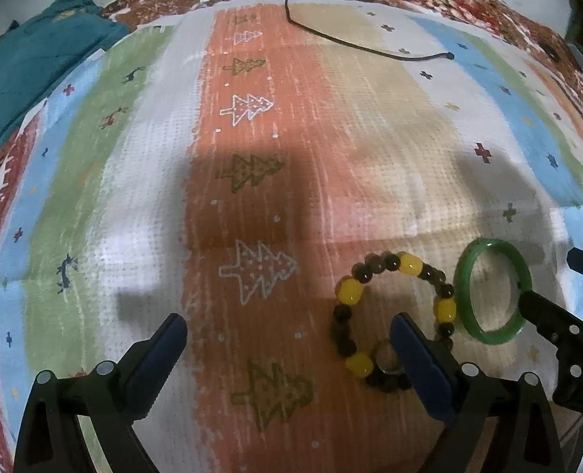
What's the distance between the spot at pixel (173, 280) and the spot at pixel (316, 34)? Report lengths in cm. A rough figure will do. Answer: I'd say 29 centimeters.
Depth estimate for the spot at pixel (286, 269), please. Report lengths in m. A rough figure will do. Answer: The camera is 0.14 meters from the spot at pixel (286, 269).
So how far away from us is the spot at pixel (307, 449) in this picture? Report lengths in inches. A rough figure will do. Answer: Roughly 4 inches from the viewpoint.
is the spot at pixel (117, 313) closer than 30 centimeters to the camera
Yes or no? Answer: Yes
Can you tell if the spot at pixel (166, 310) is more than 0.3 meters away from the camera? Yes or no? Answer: No
